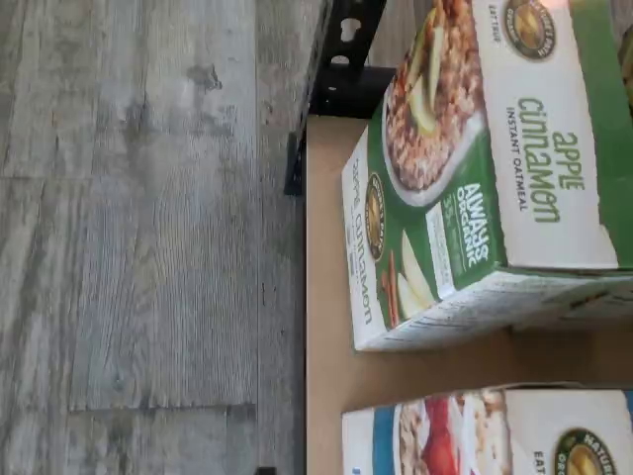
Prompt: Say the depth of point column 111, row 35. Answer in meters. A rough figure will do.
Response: About 0.52 m.

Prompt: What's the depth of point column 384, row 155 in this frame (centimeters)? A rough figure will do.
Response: About 31 cm.

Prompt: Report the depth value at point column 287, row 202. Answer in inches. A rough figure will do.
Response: About 19 in.

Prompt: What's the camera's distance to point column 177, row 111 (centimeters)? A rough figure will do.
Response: About 51 cm.

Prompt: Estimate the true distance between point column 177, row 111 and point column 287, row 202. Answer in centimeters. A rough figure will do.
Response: About 12 cm.

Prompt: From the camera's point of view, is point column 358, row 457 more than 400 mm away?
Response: No.

